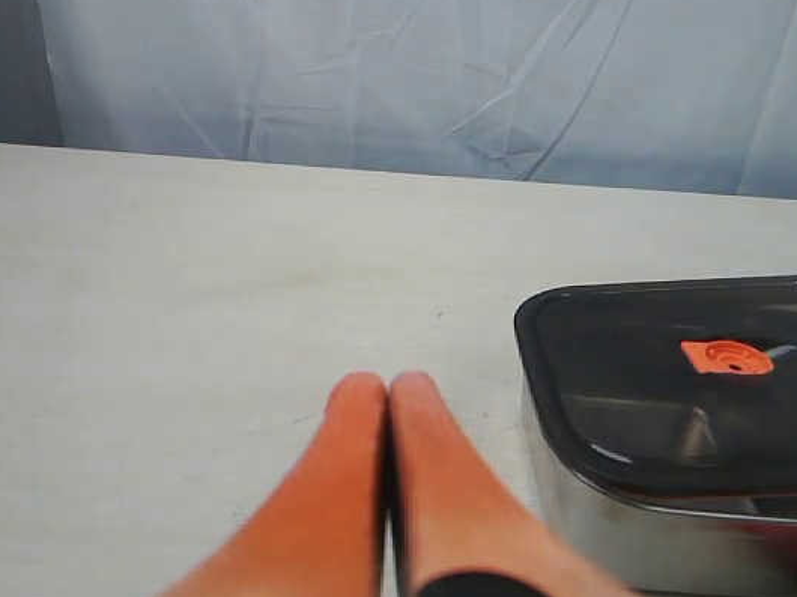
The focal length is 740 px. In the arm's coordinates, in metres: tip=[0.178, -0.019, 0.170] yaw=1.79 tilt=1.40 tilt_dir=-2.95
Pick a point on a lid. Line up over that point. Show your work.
Lid: pixel (700, 387)
Going straight down, the gripper lands: below the picture
Error right in the picture ~ 0.156 m
Error up in the picture ~ 0.162 m
Picture right, in the arm's axes = (cos(yaw), sin(yaw)) = (cos(1.79), sin(1.79)) = (-0.217, 0.976)
Picture up, in the arm's axes = (-sin(yaw), cos(yaw)) = (-0.976, -0.217)
Move = error right * picture right + error up * picture up = 0.156 * (-0.217, 0.976) + 0.162 * (-0.976, -0.217) = (-0.192, 0.117) m
Target = tip + move = (0.178, -0.019) + (-0.192, 0.117) = (-0.014, 0.098) m
Distance to move = sqrt((-0.192)**2 + 0.117**2) = 0.225 m
Lined up before the move (within 0.02 m)? 0.225 >= 0.02, so no
